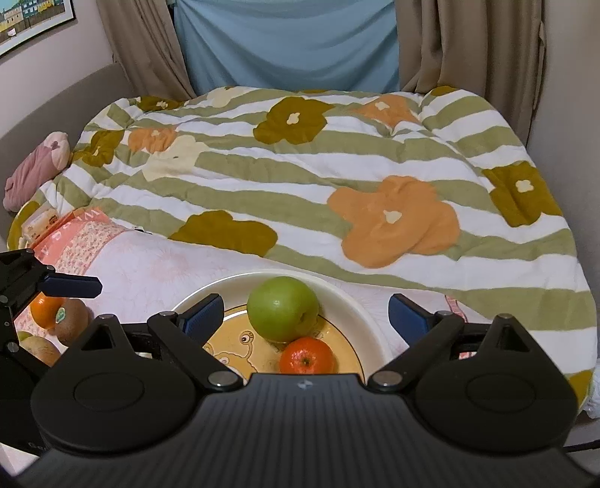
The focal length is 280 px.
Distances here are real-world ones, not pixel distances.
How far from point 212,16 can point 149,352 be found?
159.4 cm

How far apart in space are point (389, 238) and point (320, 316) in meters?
0.331

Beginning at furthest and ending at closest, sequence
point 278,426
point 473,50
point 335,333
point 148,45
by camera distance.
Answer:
1. point 148,45
2. point 473,50
3. point 335,333
4. point 278,426

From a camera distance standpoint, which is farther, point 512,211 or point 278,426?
point 512,211

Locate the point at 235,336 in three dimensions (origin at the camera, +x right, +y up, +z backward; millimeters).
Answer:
(-59, -92, -227)

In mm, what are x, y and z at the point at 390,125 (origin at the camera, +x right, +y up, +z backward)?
(276, 335, -818)

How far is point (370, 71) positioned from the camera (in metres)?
1.156

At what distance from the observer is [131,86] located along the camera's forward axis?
1.295 meters

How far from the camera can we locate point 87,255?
332 millimetres

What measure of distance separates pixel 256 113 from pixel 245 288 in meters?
0.832

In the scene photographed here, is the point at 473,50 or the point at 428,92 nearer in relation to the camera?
the point at 473,50

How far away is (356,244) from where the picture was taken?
525 millimetres

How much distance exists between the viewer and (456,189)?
0.548 metres

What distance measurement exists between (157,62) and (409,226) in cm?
149.9

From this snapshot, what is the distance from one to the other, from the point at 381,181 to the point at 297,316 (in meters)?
0.501

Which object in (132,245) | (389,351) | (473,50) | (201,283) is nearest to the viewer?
(389,351)

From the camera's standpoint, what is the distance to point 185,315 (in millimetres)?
102

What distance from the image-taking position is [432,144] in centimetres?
63.7

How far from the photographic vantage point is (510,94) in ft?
2.758

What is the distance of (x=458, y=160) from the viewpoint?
0.594m

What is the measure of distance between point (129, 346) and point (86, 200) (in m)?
1.061

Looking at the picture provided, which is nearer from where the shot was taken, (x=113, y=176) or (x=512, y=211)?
(x=512, y=211)

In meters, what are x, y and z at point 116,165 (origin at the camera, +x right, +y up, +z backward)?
(-0.726, 0.254, -0.891)
